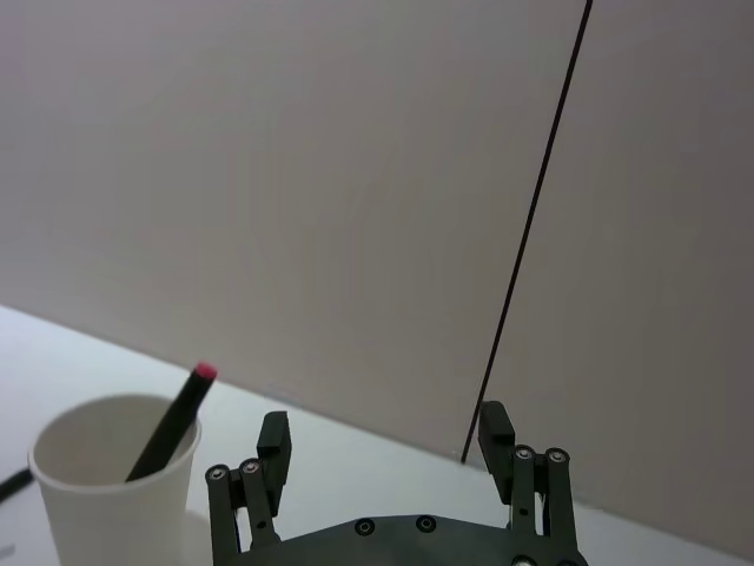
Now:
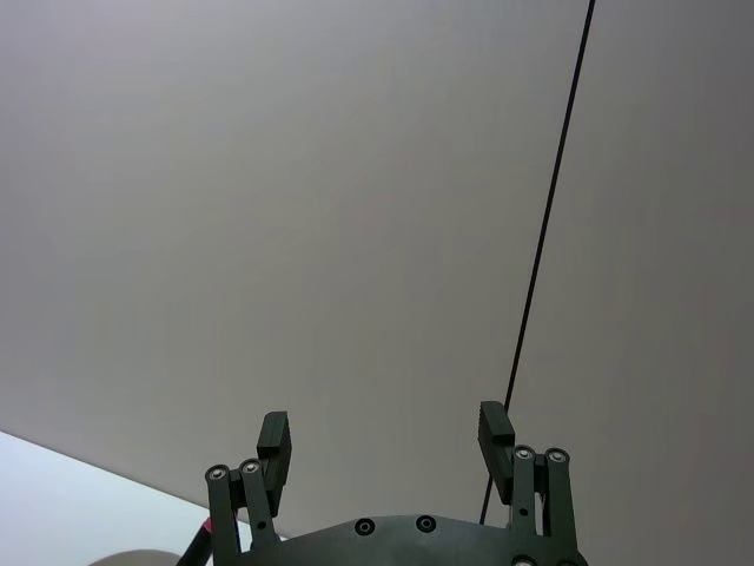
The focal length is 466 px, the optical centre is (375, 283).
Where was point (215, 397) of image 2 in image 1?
[217, 269]
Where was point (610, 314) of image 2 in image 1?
[647, 165]
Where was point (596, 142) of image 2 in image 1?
out of view
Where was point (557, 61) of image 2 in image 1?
out of view
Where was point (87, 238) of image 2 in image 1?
[71, 99]
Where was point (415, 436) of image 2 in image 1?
[424, 305]
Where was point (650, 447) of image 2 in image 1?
[674, 312]
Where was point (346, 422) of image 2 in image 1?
[353, 292]
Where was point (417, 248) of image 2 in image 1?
[431, 95]
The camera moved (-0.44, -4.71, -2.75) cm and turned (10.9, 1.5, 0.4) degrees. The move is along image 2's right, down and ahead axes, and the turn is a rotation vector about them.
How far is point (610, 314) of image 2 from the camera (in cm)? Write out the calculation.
In image 1: (647, 165)
Lens distortion: small
Corrected for the turn = (647, 165) rotated by (-10.9, -1.5, -0.4) degrees = (623, 255)
Disparity in y = 255 - 314 = -59 px
Pixels from centre = 255 - 283 = -28 px
Depth = (focal length · move down - pixels from centre · move ahead) / disparity = (466 · (-4.71) - (-28) · (-2.75)) / (-59) = (-2194.86 - 77) / (-59) = -2271.86 / (-59) = 38.5 cm
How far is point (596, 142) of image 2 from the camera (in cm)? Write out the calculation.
In image 1: out of view, so can't triangulate
Depth ≈ 36.7 cm
